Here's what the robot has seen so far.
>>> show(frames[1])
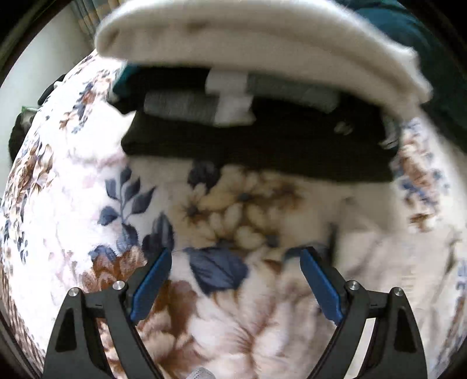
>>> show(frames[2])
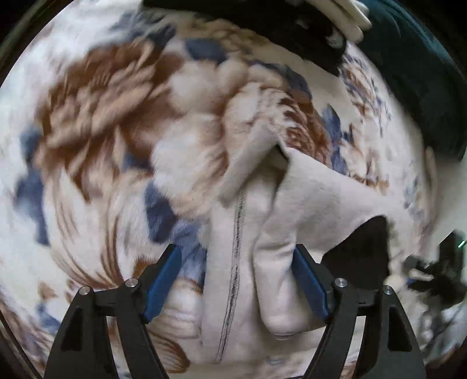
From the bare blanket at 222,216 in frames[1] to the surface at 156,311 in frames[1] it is 0.098m.
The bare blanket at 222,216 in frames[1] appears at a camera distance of 0.142m.
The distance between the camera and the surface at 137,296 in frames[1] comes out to 0.064m.
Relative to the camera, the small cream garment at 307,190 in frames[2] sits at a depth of 0.104m.
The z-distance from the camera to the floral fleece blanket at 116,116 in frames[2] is 0.098m.
